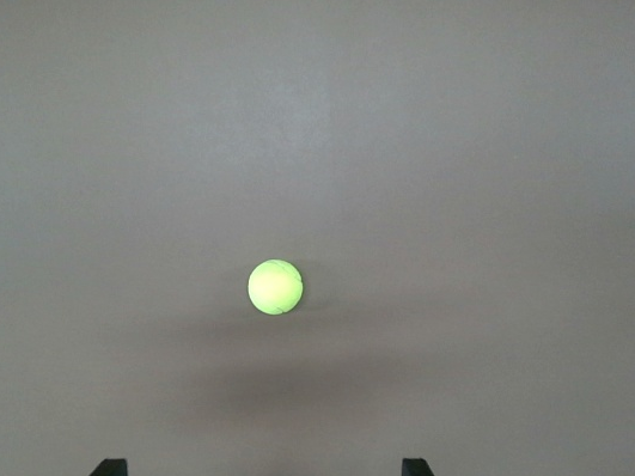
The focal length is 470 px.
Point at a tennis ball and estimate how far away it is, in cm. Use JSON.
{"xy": [274, 288], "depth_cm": 54.0}
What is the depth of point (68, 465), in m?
0.644
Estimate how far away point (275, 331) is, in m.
0.605
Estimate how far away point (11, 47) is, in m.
0.541
